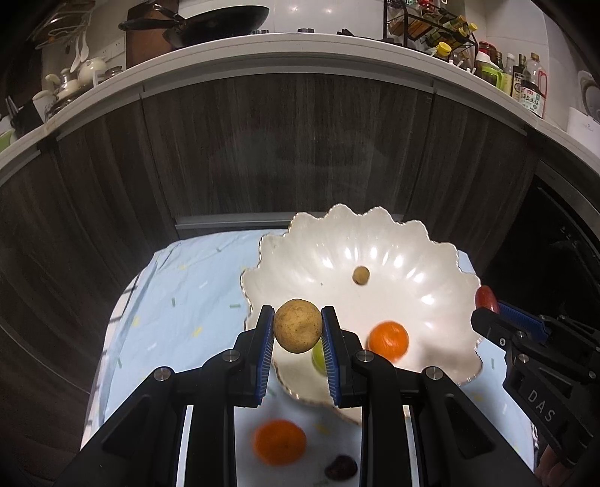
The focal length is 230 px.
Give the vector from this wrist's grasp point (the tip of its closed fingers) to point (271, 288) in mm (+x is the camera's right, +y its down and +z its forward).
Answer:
(-29, 4, 131)

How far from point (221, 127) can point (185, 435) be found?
468mm

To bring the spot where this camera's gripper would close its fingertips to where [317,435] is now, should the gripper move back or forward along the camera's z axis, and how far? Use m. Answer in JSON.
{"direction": "forward", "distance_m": 0.041}

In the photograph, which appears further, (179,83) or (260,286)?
(179,83)

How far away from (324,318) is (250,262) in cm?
25.0

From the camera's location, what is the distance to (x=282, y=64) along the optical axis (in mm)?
297

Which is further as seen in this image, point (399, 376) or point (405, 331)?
point (405, 331)

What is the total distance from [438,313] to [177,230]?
0.59 m

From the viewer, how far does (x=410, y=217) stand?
529mm

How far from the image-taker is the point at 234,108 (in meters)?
0.35

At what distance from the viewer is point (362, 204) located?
0.51m

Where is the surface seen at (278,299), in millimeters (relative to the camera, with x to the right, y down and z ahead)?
(-22, 52, 264)

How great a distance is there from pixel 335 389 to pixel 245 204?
48.1 centimetres

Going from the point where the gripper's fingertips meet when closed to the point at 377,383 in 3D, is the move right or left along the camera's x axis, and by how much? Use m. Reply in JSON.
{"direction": "right", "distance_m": 0.025}

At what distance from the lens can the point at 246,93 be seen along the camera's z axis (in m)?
0.33

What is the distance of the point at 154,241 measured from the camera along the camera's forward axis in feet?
1.85

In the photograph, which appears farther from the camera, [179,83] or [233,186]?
[233,186]

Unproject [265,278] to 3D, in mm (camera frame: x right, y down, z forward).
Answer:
(-36, 26, 258)

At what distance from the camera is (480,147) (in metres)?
0.37

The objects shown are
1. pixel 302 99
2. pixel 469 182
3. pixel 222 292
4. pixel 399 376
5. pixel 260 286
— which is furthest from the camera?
pixel 469 182

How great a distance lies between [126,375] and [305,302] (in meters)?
0.25

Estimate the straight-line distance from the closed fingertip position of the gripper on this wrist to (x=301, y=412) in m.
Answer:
0.14

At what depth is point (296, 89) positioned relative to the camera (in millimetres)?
333

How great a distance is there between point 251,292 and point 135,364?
0.18 meters

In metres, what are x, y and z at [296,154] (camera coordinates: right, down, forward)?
(0.000, -0.197, 0.425)

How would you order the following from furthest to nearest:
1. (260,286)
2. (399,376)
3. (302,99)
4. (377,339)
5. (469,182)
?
(469,182) → (302,99) → (260,286) → (377,339) → (399,376)

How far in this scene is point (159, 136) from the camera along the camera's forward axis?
36.9cm
